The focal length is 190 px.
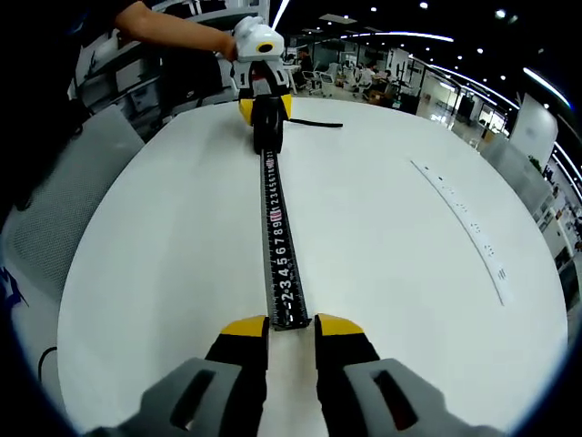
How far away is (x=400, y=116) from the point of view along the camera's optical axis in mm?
538

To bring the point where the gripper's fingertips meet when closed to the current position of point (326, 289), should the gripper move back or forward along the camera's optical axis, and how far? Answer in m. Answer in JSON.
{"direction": "forward", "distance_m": 0.021}

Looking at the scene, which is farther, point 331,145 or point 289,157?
point 331,145

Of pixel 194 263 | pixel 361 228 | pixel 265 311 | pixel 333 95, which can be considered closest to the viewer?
pixel 265 311

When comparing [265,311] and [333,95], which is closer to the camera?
[265,311]

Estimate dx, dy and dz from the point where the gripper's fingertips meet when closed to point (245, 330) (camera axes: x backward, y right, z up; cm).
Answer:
(4.1, -2.9, 1.0)

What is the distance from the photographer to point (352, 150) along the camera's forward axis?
301 mm

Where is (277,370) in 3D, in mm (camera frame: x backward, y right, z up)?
(-104, -12, -99)

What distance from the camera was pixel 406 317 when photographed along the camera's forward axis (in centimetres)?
12.9

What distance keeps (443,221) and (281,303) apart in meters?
0.231

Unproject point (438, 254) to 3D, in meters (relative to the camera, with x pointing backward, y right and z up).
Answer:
(-0.170, 0.160, -0.032)

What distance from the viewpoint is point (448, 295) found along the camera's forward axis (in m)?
0.138

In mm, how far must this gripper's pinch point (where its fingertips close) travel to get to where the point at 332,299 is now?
30

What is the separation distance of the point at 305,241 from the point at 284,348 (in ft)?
0.312

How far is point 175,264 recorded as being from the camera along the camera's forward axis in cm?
15.2

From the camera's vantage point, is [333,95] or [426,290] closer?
[426,290]

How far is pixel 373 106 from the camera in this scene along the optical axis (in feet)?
1.880

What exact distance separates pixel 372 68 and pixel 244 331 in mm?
5754

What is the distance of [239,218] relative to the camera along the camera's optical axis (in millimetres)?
191

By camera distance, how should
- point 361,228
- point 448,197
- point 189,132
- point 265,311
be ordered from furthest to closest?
1. point 189,132
2. point 448,197
3. point 361,228
4. point 265,311

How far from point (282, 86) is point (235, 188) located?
0.207m

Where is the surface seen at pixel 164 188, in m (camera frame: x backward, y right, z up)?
(-0.221, -0.183, 0.052)

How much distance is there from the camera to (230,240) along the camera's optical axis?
17.3 cm

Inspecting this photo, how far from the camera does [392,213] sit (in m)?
0.206

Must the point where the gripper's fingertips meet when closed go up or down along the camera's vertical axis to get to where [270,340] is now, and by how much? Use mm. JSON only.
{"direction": "down", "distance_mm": 20}

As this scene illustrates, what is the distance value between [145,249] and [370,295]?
22.4 cm

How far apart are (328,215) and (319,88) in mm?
4888
